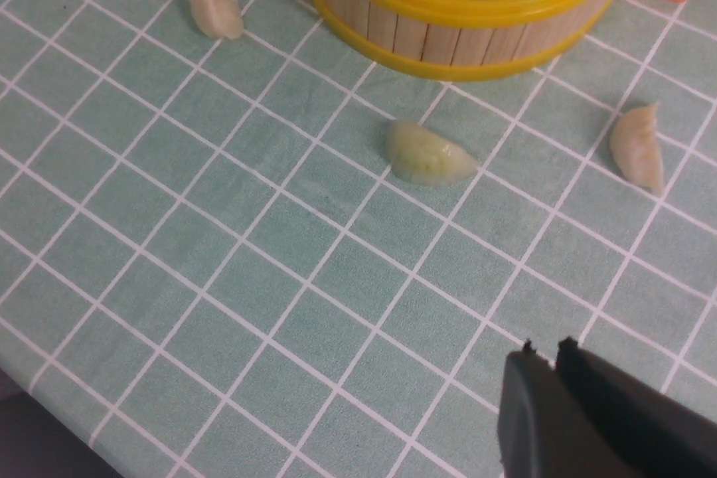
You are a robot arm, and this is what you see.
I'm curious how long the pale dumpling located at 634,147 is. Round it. 0.05 m
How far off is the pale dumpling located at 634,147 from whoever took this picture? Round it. 0.35 m
